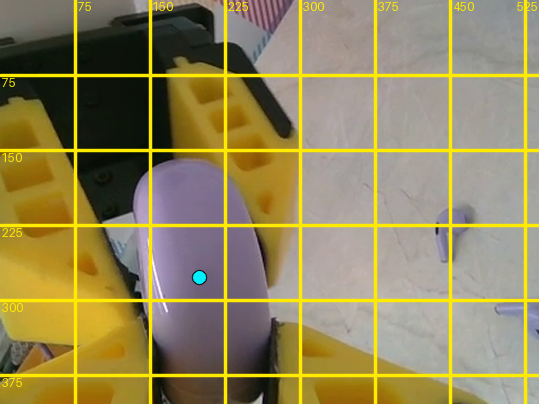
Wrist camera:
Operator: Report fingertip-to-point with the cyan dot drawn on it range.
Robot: The fingertips are 24 mm from the point with the cyan dot drawn on it.
